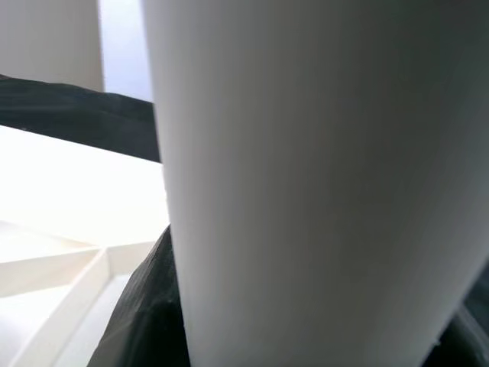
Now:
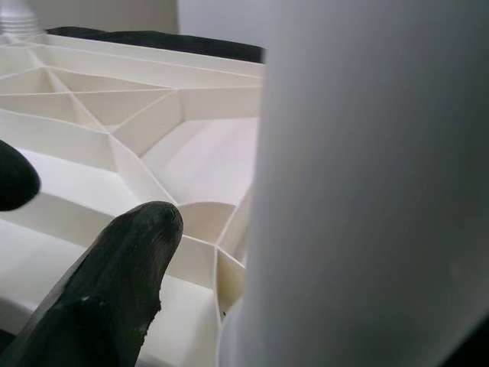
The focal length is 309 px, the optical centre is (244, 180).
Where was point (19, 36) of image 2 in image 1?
out of view
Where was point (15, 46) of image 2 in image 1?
out of view
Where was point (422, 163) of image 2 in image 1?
out of view
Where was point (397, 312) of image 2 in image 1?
out of view
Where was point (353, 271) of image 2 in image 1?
out of view
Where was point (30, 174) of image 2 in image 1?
out of view
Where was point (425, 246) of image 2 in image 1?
out of view
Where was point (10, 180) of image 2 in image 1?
out of view
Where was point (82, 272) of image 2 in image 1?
on the gripper
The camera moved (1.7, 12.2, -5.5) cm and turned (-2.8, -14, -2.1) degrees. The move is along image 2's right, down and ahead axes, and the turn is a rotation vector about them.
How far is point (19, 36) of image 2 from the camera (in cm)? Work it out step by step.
Same point in image 1: out of view, so can't triangulate
Depth by eye ≈ 38.1 cm
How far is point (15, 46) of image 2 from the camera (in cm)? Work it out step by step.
Same point in image 1: out of view, so can't triangulate
Depth by eye ≈ 36.6 cm
